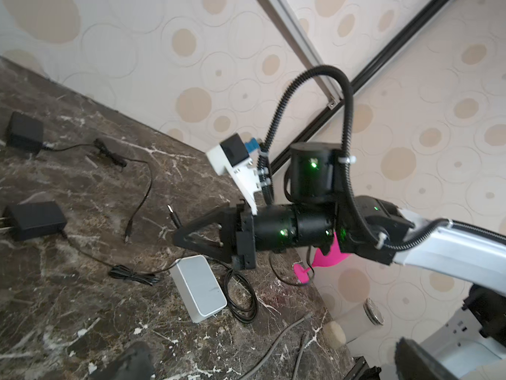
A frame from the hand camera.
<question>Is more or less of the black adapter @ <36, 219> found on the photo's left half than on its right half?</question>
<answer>More</answer>
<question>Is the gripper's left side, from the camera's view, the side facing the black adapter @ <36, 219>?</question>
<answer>Yes</answer>
